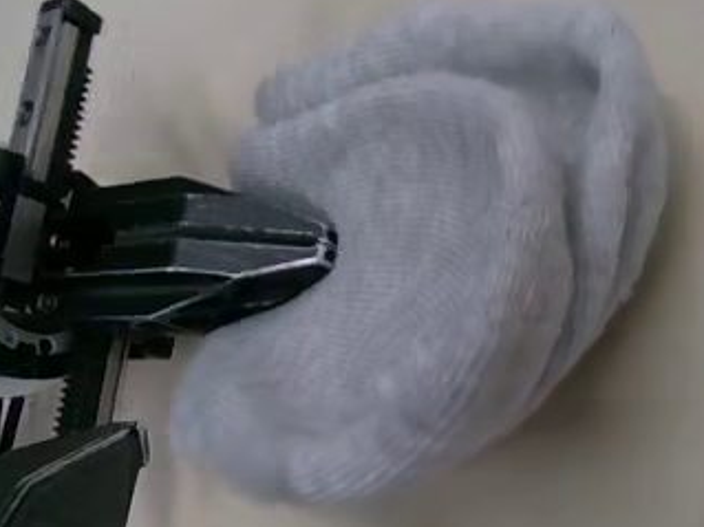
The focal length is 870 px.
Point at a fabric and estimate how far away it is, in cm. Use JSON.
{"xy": [477, 144], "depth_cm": 12.9}
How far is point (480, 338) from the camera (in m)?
0.115
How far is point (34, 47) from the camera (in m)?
0.214
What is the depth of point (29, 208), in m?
0.198
